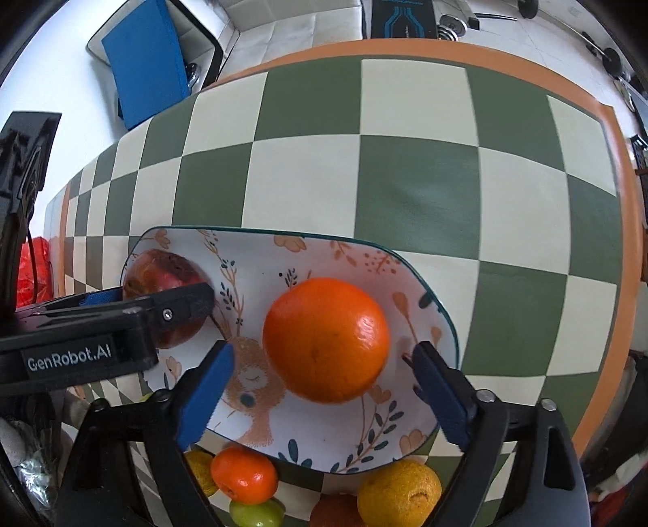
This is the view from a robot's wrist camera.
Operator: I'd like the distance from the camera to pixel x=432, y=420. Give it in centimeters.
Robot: approximately 11.6 centimeters
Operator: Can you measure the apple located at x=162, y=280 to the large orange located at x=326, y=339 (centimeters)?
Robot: approximately 9.9 centimeters
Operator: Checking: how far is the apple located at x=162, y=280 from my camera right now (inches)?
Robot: approximately 4.8 inches
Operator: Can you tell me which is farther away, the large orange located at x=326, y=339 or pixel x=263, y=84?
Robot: pixel x=263, y=84
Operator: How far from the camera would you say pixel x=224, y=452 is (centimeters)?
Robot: approximately 16.5 centimeters
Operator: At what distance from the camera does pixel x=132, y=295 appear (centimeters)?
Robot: approximately 12.4 centimeters
